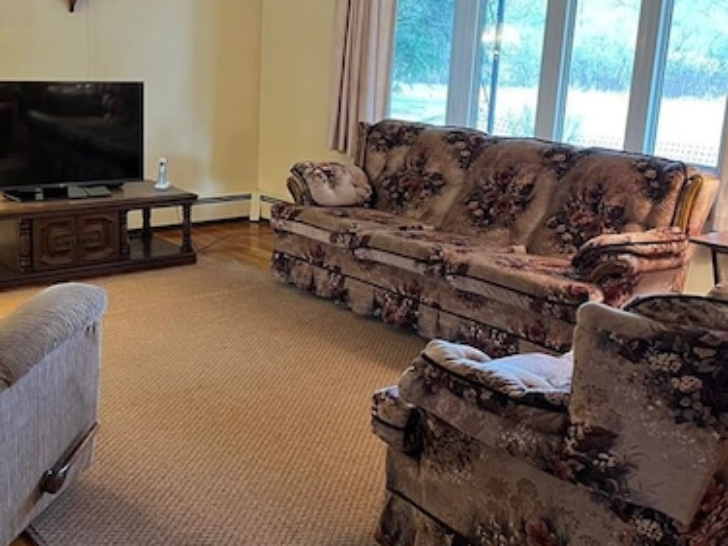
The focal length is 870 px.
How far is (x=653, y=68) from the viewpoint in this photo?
4.51 metres

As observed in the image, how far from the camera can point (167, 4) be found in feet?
18.6

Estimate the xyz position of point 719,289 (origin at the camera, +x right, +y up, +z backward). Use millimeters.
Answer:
(903, -42, -2264)

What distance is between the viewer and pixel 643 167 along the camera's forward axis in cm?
399

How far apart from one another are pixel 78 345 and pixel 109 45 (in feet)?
11.7

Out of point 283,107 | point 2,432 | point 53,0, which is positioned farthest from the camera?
point 283,107

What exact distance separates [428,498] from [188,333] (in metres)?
2.09

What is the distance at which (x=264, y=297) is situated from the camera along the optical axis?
4.69 m

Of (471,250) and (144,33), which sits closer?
(471,250)

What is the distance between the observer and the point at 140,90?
499 centimetres

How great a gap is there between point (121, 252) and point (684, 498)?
3.93 m

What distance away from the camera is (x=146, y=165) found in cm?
581

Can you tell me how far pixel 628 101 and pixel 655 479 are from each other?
3321 mm

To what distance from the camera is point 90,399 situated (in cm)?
256

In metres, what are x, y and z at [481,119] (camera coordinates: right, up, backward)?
(0.71, 0.94, -5.34)

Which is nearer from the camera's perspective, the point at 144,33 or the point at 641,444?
the point at 641,444

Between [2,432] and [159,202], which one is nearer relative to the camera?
[2,432]

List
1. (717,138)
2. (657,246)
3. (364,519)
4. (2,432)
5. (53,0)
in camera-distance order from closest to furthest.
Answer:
(2,432)
(364,519)
(657,246)
(717,138)
(53,0)

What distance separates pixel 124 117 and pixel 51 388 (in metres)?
3.06

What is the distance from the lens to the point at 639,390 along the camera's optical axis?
5.46 feet

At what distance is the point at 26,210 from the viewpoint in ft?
14.7

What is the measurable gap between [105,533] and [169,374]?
120cm

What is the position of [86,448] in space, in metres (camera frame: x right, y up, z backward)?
(-0.85, -0.53, -2.59)
